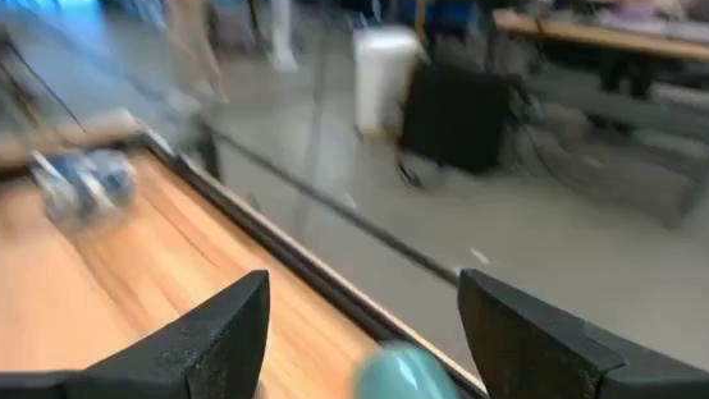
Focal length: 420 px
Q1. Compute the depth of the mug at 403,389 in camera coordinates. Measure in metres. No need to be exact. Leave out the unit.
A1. 0.3

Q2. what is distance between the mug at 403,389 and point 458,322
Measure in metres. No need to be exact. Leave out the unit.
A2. 1.3

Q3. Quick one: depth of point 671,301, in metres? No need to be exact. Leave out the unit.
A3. 1.7

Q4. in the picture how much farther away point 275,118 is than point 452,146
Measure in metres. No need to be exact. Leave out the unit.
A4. 0.4

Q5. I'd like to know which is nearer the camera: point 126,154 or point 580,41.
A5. point 126,154

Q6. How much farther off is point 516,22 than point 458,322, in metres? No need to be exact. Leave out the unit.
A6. 0.9

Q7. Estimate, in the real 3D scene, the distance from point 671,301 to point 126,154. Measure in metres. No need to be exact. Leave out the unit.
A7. 2.0

